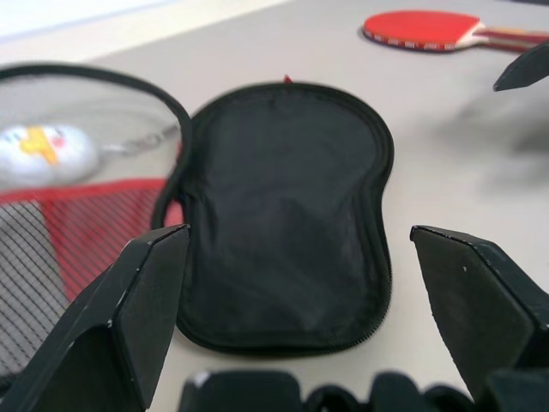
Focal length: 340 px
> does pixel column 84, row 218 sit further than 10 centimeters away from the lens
yes
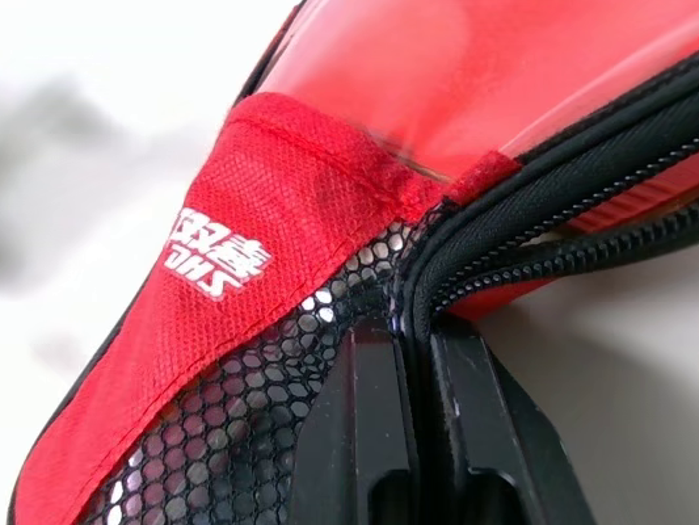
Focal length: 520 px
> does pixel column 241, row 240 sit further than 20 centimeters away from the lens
no
